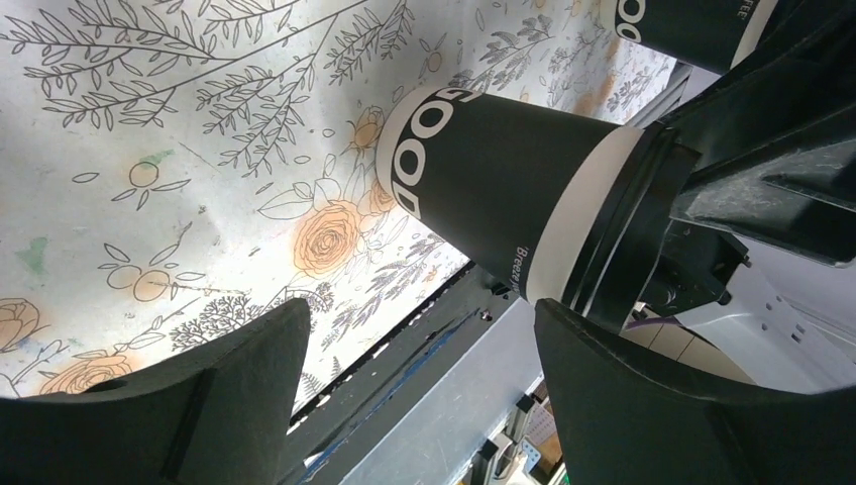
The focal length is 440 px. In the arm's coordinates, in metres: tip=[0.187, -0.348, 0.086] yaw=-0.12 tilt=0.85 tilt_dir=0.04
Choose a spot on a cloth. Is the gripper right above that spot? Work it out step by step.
Cloth: pixel (197, 207)
Spot straight below the gripper: (295, 212)
Offset right in the picture ≈ -0.035 m
Offset up in the picture ≈ 0.023 m
Picture right, in the arm's axes = (cos(yaw), sin(yaw)) = (cos(-0.12), sin(-0.12)) = (0.993, -0.120)
Picture up, in the arm's axes = (-sin(yaw), cos(yaw)) = (0.120, 0.993)
Move = offset right × picture right + offset up × picture up = -0.035 × (0.993, -0.120) + 0.023 × (0.120, 0.993) = (-0.032, 0.027) m
Goal = tip + move = (0.187, -0.348) + (-0.032, 0.027) = (0.155, -0.321) m
Distance to move = √((-0.032)² + 0.027²) = 0.042 m
Lined up (within 0.02 m)? 0.042 ≥ 0.02, so no
